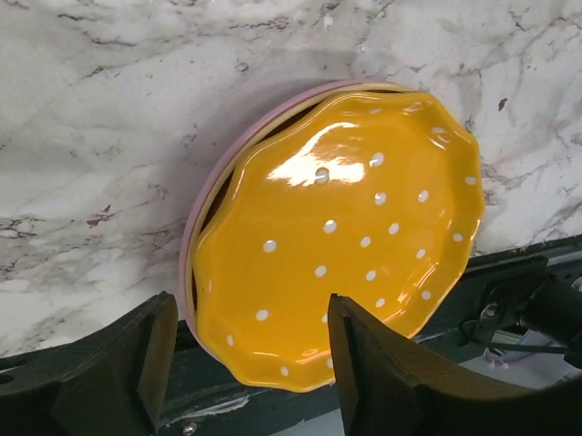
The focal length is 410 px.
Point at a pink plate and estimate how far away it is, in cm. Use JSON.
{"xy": [205, 194], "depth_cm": 19.4}
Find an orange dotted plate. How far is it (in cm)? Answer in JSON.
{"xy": [339, 238], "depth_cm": 24.3}
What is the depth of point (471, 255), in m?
0.385
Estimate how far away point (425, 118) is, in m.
0.215
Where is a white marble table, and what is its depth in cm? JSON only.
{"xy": [60, 155], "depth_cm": 18.0}
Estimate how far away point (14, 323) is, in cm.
20.8
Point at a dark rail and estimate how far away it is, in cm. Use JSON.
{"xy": [246, 413], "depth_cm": 33.3}
